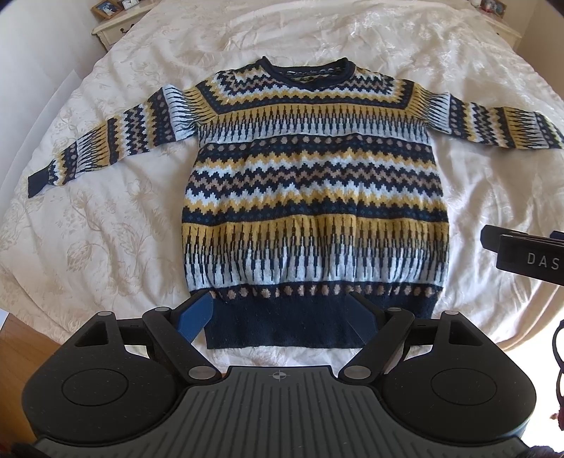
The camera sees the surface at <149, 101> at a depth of 0.42 meters.
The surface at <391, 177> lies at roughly 0.35 meters from the camera.
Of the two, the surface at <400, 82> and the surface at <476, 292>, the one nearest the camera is the surface at <476, 292>.
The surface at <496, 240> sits 0.13 meters from the camera.
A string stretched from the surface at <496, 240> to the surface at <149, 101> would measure 0.56 meters.
